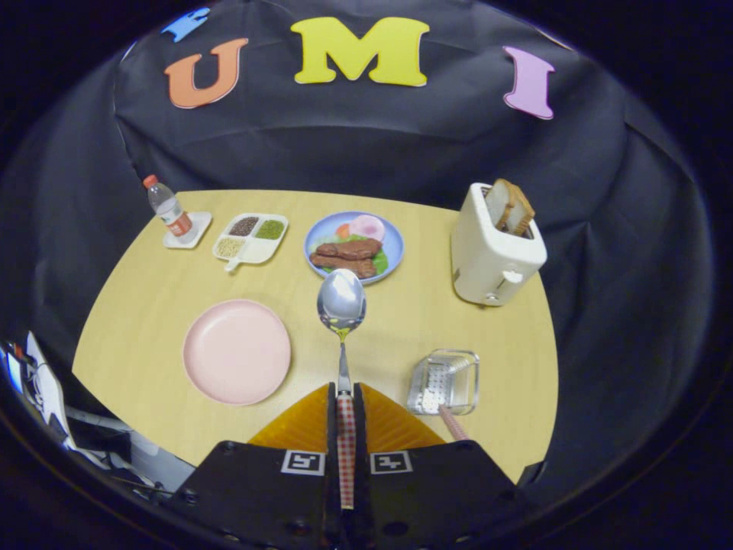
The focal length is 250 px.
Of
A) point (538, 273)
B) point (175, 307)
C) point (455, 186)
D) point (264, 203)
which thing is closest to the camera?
point (175, 307)

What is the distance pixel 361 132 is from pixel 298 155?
211mm

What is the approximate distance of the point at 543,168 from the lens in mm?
558

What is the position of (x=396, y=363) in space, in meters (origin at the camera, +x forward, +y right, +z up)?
(0.380, 0.051, -0.166)

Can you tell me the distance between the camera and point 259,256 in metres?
0.49

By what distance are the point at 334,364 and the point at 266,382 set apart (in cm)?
11.8

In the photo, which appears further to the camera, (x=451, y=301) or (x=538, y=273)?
(x=538, y=273)

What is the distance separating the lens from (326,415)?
0.10 metres

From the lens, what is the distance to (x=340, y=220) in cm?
55.6

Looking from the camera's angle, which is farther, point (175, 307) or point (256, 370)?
point (175, 307)

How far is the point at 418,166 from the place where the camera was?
2.173ft

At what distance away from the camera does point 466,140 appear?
55.7cm

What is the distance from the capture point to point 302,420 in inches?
3.52

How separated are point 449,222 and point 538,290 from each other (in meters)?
0.30

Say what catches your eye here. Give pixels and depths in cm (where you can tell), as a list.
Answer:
- plate (237,351): 36.6 cm
- tabletop (163,321): 38.3 cm
- spoon (341,305): 16.1 cm
- wire cutlery holder (443,382)

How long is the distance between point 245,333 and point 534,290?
0.61 metres

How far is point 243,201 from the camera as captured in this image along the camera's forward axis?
2.073ft

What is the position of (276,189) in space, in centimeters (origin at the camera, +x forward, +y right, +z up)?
(76.9, -30.8, 34.6)
